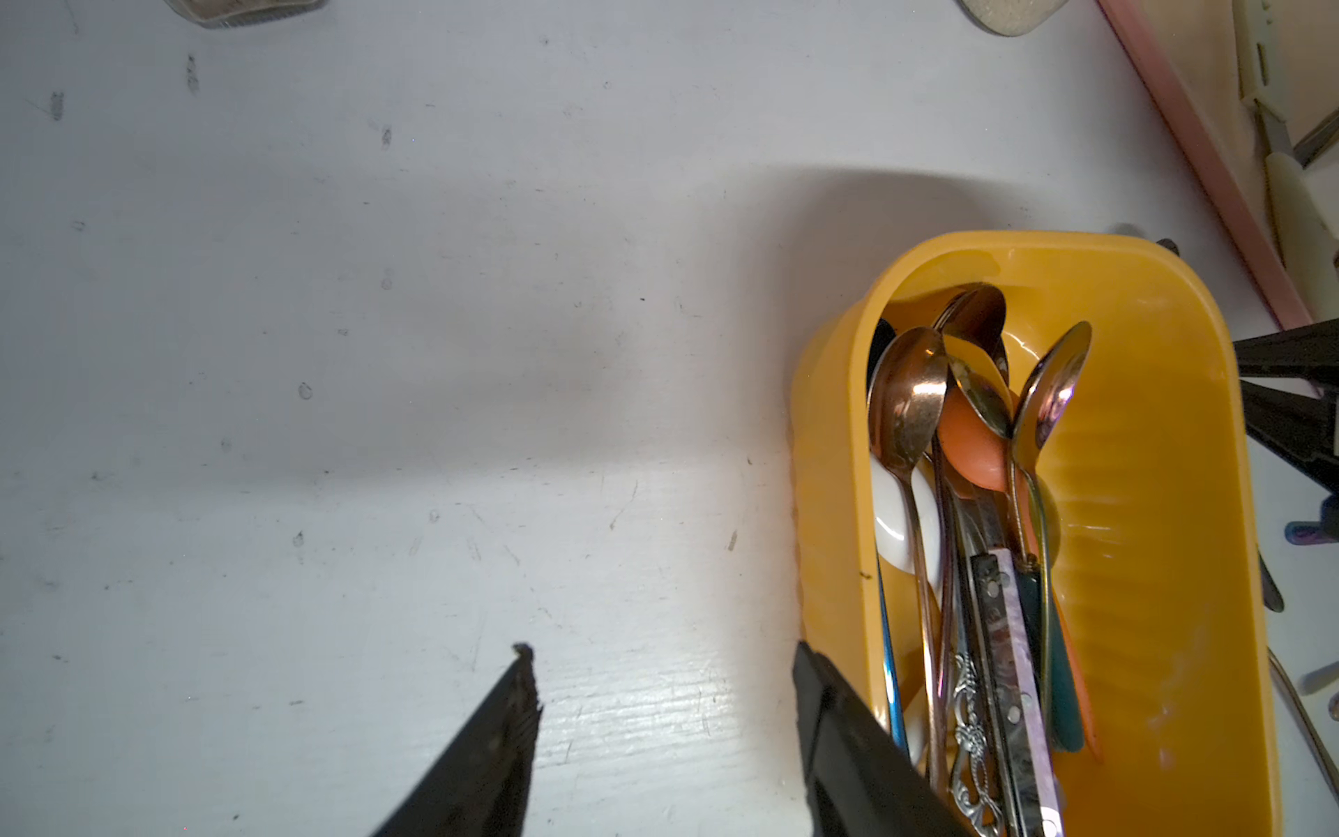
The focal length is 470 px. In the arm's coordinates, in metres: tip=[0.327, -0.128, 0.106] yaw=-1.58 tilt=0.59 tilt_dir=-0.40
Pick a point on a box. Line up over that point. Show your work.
Box: at (1161, 450)
Going straight down, the gripper lands at: (608, 564)
Error right in the picture ~ 0.222 m
Error up in the picture ~ 0.040 m
Picture right, in the arm's axes = (cos(yaw), sin(yaw)) = (cos(-1.58), sin(-1.58)) = (-0.009, -1.000)
Picture up, in the arm's axes = (-sin(yaw), cos(yaw)) = (1.000, -0.009)
Move = error right * picture right + error up * picture up = 0.222 * (-0.009, -1.000) + 0.040 * (1.000, -0.009) = (0.038, -0.222) m
New position = tip + move = (0.327, -0.128) + (0.038, -0.222) = (0.365, -0.350) m
Distance to move = sqrt(0.038**2 + (-0.222)**2) = 0.225 m
Lined up already (within 0.02 m)? 0.225 >= 0.02, so no
